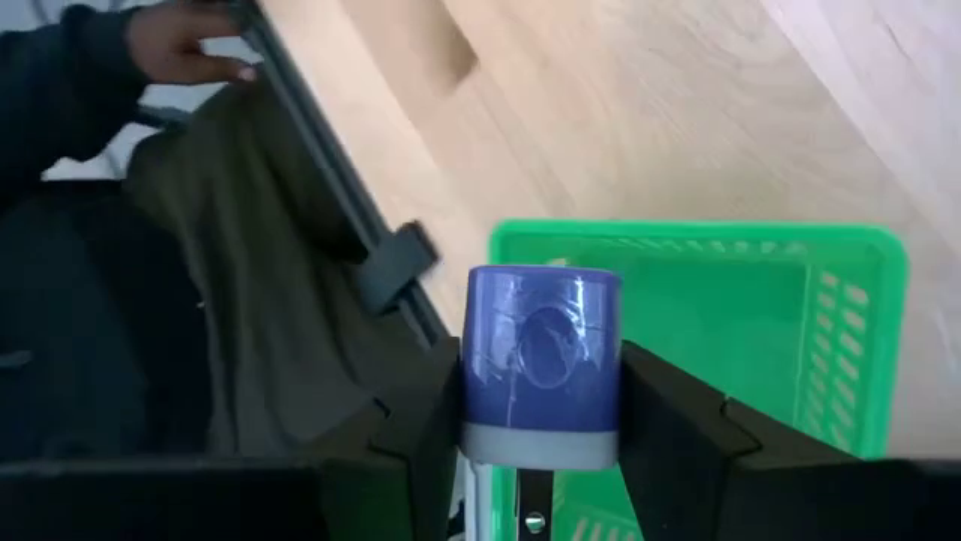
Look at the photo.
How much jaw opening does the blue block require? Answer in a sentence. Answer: The real-world width of the blue block is close to 2.8 cm.
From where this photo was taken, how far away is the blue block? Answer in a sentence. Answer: The camera sees the blue block at a depth of 8.3 cm.
